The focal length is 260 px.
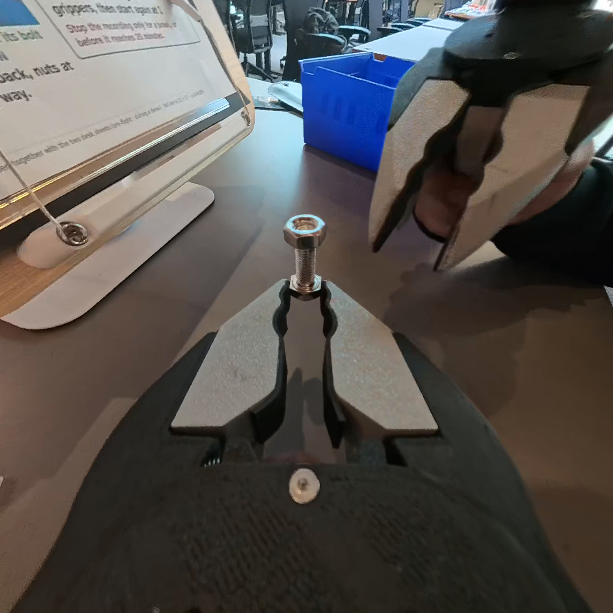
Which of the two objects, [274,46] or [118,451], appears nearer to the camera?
[118,451]

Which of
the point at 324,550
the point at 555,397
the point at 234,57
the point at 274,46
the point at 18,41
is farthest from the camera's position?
the point at 274,46

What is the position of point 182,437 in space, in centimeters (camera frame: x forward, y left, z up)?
(6.2, 3.0, -3.2)

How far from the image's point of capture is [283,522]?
45mm

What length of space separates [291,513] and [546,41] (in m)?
0.211

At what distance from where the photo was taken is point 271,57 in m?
3.750

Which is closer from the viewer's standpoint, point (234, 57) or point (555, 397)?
point (555, 397)

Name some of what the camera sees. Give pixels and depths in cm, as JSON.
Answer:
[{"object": "dark table", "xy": [165, 298], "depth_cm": 21.6}, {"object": "white stand", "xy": [144, 255], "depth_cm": 23.9}, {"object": "silver bolt", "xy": [303, 265], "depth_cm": 12.2}, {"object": "hex nut", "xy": [304, 230], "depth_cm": 11.0}, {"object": "blue bin", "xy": [345, 109], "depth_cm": 35.6}]

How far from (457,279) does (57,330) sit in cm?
34.9

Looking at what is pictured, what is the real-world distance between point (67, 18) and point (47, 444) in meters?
0.235

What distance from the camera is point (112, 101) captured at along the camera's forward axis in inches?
6.09

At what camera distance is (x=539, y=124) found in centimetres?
10.5

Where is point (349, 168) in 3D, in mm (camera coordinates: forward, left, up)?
(400, -67, 215)

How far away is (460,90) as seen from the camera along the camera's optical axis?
12.7 cm

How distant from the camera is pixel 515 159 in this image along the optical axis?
10.1 cm

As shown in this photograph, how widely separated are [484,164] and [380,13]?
3426 mm

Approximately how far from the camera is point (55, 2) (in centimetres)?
13.5

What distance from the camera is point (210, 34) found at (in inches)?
9.14
